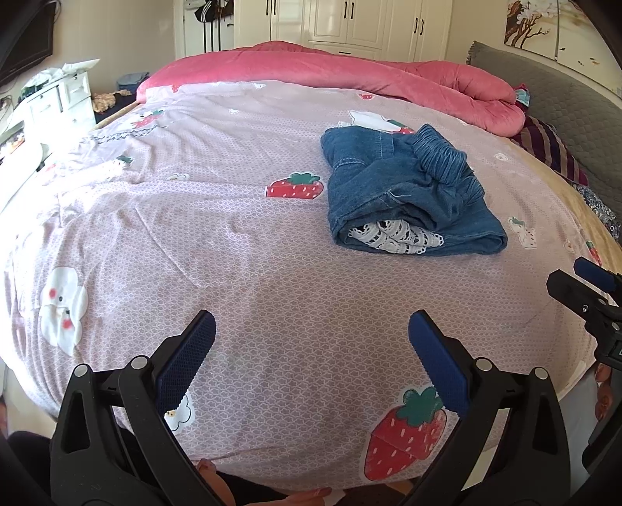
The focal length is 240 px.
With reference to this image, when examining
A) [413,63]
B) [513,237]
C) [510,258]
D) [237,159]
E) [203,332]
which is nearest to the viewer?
[203,332]

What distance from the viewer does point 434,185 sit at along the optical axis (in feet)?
0.59

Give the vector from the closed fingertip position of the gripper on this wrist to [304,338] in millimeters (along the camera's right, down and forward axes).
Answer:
(-3, 20, 10)

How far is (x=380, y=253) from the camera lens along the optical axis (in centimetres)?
19.1

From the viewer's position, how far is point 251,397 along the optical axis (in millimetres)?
116

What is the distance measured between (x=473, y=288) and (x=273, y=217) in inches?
7.42

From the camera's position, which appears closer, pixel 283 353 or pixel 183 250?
pixel 283 353

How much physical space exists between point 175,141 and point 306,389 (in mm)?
393

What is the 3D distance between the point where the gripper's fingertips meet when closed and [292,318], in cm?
2.4

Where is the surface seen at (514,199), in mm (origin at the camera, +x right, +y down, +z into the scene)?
(344, -82, 289)

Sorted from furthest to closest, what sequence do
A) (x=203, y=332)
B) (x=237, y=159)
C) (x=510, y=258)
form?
(x=237, y=159) > (x=510, y=258) > (x=203, y=332)

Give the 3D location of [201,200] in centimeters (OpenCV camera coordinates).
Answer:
(-11.2, -5.0, 22.6)

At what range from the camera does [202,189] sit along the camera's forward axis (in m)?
0.24

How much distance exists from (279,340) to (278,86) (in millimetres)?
646

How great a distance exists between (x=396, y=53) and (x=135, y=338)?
9.852ft

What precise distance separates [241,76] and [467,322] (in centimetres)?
79.1

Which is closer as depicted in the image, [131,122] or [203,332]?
[203,332]

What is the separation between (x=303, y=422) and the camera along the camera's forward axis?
0.362 ft

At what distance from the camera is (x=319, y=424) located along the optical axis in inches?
4.34

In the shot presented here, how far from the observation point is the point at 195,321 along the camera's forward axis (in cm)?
9.3

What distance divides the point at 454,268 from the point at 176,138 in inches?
16.86

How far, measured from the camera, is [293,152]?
299 mm

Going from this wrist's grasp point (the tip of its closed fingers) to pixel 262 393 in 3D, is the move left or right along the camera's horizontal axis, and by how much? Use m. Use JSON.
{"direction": "left", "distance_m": 0.028}

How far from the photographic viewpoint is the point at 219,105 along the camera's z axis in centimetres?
44.4

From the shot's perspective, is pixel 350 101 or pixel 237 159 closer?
pixel 237 159

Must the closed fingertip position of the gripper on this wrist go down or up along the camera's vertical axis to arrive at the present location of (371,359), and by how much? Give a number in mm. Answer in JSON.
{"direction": "down", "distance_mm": 33}

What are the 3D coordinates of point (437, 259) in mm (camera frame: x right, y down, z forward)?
(111, 10, 189)
